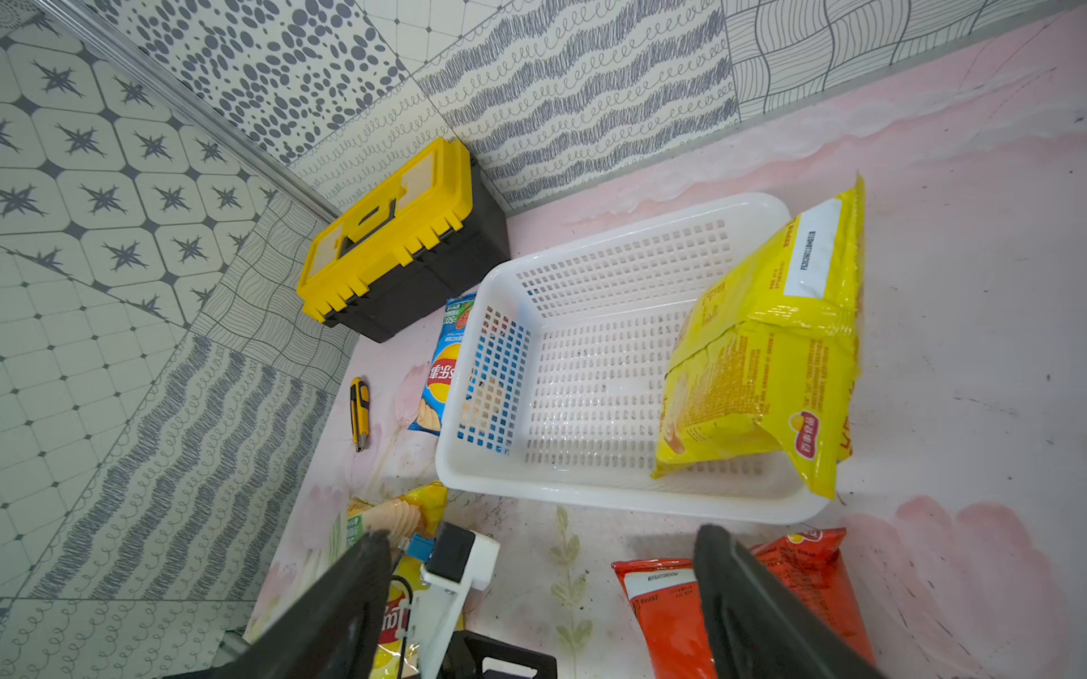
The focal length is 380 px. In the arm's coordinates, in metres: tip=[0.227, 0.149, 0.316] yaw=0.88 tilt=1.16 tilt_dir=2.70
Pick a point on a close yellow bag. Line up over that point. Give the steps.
Close yellow bag: pixel (764, 369)
Going straight down, the gripper lands at: (730, 605)
Error right in the image ≈ 0.070 m
Error up in the image ≈ 0.096 m
Image right, in the arm's axes = (cos(yaw), sin(yaw)) = (cos(0.88), sin(0.88)) = (0.637, 0.771)
Image up, in the arm's axes = (-sin(yaw), cos(yaw)) = (-0.771, 0.637)
Move = error right · image right + error up · image up = 0.070 · (0.637, 0.771) + 0.096 · (-0.771, 0.637) = (-0.029, 0.115) m
Target = tip + move = (0.227, 0.149) + (-0.029, 0.115) = (0.198, 0.264) m
Distance to move = √((-0.029)² + 0.115²) = 0.119 m
Lined up already (within 0.02 m)? 0.119 ≥ 0.02, so no
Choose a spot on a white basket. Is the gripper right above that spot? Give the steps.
White basket: pixel (579, 312)
Going straight down, the gripper lands at: (730, 605)
Error right in the image ≈ -0.105 m
Error up in the image ≈ 0.313 m
Image right, in the arm's axes = (cos(yaw), sin(yaw)) = (cos(0.88), sin(0.88)) = (0.637, 0.771)
Image up, in the arm's axes = (-sin(yaw), cos(yaw)) = (-0.771, 0.637)
Move = error right · image right + error up · image up = -0.105 · (0.637, 0.771) + 0.313 · (-0.771, 0.637) = (-0.308, 0.118) m
Target = tip + move = (0.227, 0.149) + (-0.308, 0.118) = (-0.081, 0.267) m
Distance to move = √((-0.308)² + 0.118²) = 0.330 m
Lined up (within 0.02 m)? 0.330 ≥ 0.02, so no
